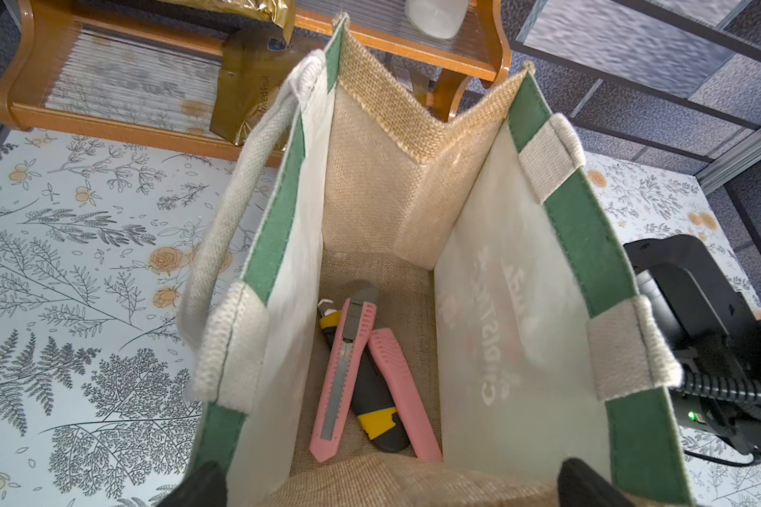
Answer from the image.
**Forward distance along the gripper's pointing direction, fingertips to the floral table cover seen at (44, 419)?**
5.2 in

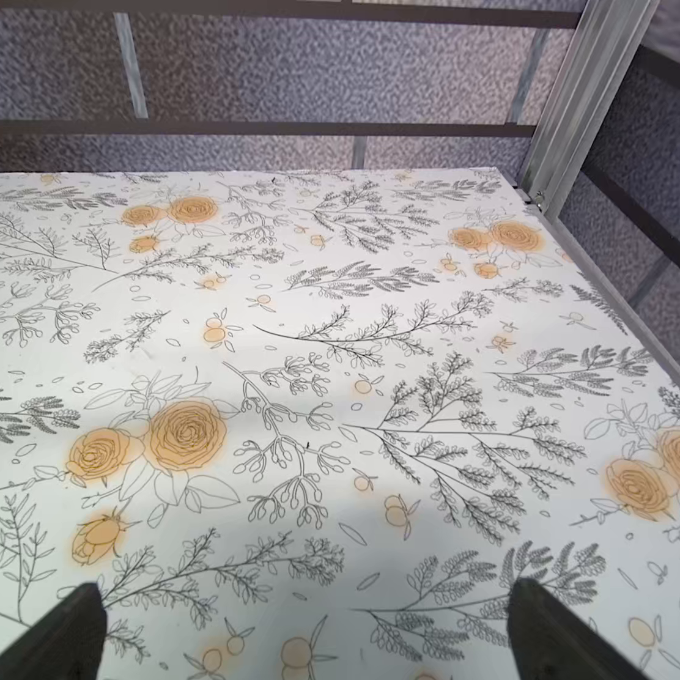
**Forward distance along the gripper's pointing direction, fingertips to the table cover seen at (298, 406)?**
4.9 in

